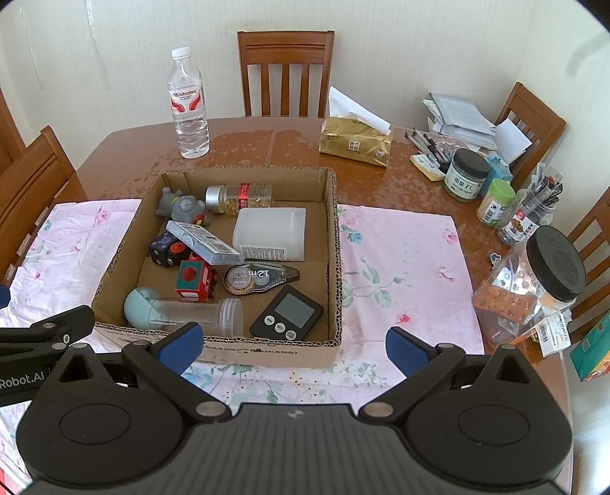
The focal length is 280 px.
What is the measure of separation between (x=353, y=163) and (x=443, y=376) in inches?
19.29

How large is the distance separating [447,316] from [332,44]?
1098mm

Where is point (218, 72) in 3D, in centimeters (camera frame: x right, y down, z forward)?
(-34.3, -84.4, 103.6)

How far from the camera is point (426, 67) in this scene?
0.949m

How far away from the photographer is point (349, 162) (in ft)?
1.647

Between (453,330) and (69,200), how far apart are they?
2.375 ft

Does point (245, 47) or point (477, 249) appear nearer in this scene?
point (477, 249)

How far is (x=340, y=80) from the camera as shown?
1065 millimetres

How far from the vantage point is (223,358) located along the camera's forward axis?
0.260 metres

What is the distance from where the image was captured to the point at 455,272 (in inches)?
14.19

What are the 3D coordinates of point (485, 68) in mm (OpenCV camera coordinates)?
(892, -905, 868)

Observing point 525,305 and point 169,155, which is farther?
point 169,155

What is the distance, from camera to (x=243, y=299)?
0.317 meters

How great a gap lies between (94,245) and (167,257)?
177 mm

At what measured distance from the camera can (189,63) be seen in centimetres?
37.4

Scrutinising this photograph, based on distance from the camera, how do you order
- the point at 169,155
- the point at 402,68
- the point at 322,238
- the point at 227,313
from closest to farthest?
the point at 227,313 < the point at 322,238 < the point at 169,155 < the point at 402,68

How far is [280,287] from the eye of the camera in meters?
0.325

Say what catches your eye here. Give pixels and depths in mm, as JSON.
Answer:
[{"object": "pink cloth", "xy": [400, 248], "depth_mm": 384}, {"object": "cardboard box", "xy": [332, 244], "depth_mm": 314}, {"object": "tissue pack", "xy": [355, 143], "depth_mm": 474}, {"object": "white container", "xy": [271, 232], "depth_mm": 322}, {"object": "brown wooden table", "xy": [267, 145], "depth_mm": 535}, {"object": "red cube", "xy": [193, 280], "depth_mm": 275}]
